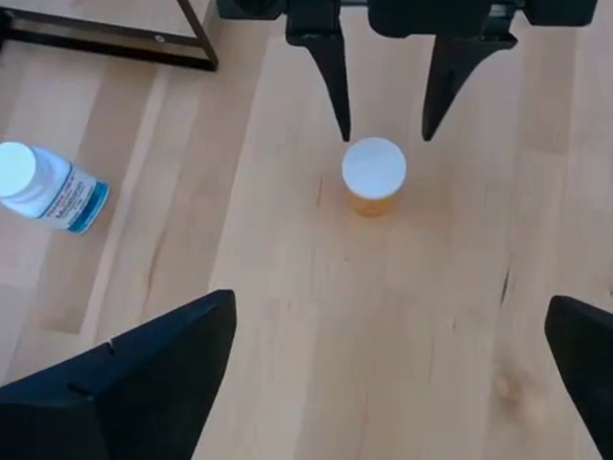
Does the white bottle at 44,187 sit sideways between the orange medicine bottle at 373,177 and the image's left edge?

Yes

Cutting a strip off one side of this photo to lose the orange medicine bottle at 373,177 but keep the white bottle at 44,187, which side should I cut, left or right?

Right

